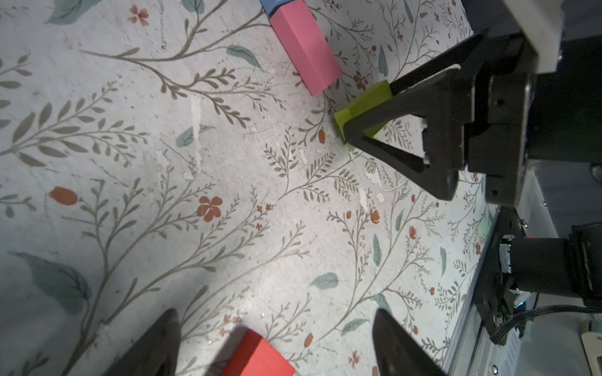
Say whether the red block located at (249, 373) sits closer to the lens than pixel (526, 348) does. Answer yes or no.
Yes.
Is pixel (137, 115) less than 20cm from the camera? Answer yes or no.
Yes.
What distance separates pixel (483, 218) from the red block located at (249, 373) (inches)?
14.7in.
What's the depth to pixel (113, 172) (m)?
0.110m.
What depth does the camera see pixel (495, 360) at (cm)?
33.0cm.
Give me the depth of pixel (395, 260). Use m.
0.240m.
